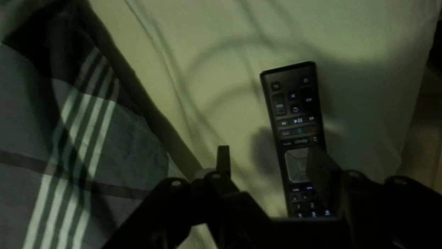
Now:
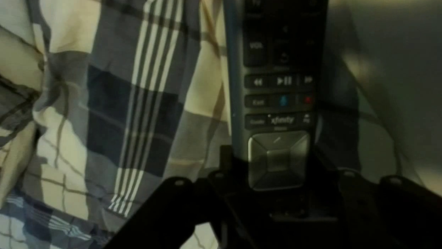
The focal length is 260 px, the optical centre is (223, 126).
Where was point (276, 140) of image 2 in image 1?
moved
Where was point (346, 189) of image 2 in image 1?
on the gripper
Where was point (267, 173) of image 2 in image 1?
moved
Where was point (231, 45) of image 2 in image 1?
moved
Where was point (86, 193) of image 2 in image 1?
out of view
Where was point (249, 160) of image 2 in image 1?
moved
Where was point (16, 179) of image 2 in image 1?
out of view
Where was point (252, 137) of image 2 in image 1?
moved
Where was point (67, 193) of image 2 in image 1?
out of view
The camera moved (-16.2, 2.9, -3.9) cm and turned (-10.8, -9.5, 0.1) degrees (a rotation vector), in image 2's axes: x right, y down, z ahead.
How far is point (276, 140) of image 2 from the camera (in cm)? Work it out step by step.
Same point in image 1: it moved, so can't triangulate
Depth by eye ≈ 13.5 cm
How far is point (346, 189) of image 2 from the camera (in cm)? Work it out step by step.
Same point in image 1: it moves with the camera, so can't triangulate
Depth by eye ≈ 10.7 cm
